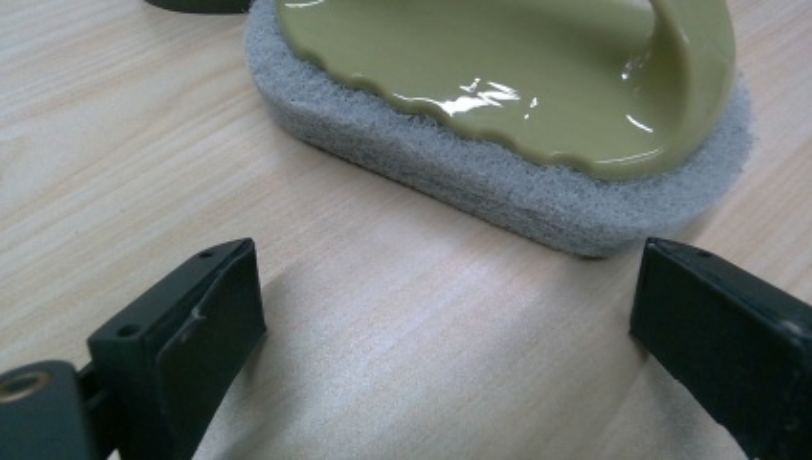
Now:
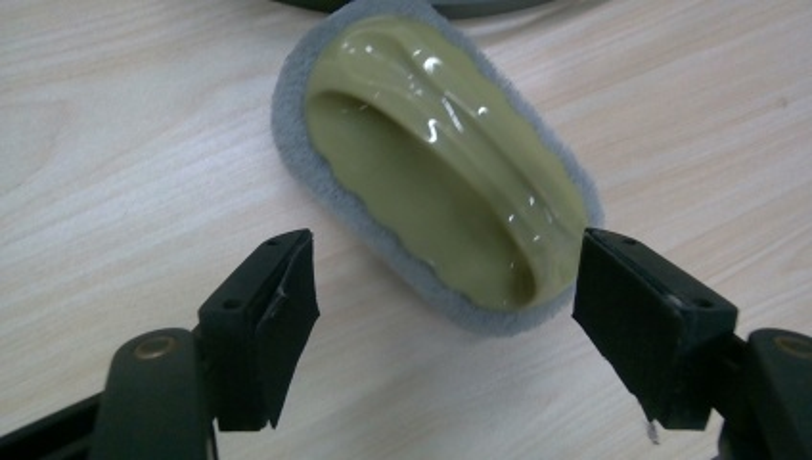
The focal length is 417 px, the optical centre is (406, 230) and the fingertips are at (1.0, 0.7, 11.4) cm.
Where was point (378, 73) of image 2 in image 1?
out of view
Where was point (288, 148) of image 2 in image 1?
[269, 69]
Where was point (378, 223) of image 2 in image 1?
[402, 108]
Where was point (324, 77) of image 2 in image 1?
out of view
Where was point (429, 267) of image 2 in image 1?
[506, 140]
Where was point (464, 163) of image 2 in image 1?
out of view
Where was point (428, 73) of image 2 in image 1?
out of view
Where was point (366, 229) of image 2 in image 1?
[390, 121]
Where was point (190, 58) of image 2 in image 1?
[165, 71]
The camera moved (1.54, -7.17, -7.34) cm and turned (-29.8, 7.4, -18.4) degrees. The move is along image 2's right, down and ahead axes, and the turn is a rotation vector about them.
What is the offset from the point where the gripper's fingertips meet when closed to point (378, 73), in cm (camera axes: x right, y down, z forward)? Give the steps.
Same point in image 1: out of view, so can't triangulate
Estimated depth ≈ 12.0 cm
Right of the camera = (x - centre x) · depth / focal length = (378 - 406) · 12.0 / 417 = -0.8 cm
Down from the camera = (y - centre y) · depth / focal length = (73 - 230) · 12.0 / 417 = -4.5 cm
Offset = (right, down, depth) - fingertips = (-0.8, -4.5, 12.0) - (1.0, 0.7, 11.4) = (-1.8, -5.2, 0.6) cm
Is that point where the fingertips would close? no
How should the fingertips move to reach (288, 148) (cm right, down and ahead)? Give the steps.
Same point in image 1: (269, 69)
Lens distortion: small
Corrected for the turn = (269, 69) rotated by (29.8, -7.4, 18.4) degrees = (256, -388)
Parallax in y = -388 - 148 = -536 px
Pixels from centre = -388 - 230 = -618 px
Depth = (focal length · move down - pixels from centre · move ahead) / parallax = (417 · (-7.17) - (-618) · (-7.34)) / (-536) = (-2989.89 - 4536.12) / (-536) = -7526.01 / (-536) = 14.0 cm
Right of the camera = (x - centre x) · depth / focal length = (288 - 406) · 14.0 / 417 = -4.0 cm
Down from the camera = (y - centre y) · depth / focal length = (148 - 230) · 14.0 / 417 = -2.8 cm
Offset = (right, down, depth) - fingertips = (-4.0, -2.8, 14.0) - (1.0, 0.7, 11.4) = (-5.0, -3.5, 2.6) cm
Is that point where the fingertips would close? no
